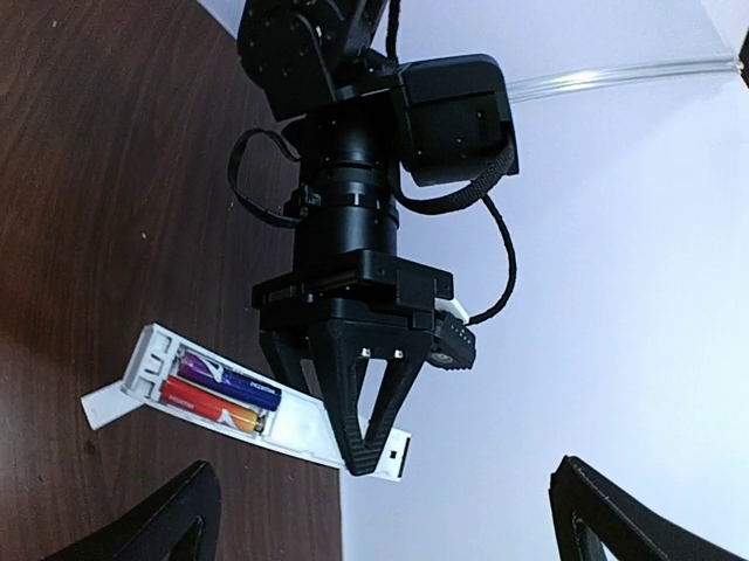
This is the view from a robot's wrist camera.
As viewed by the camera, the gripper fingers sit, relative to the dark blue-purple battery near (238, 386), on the right.
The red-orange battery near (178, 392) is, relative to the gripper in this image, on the left.
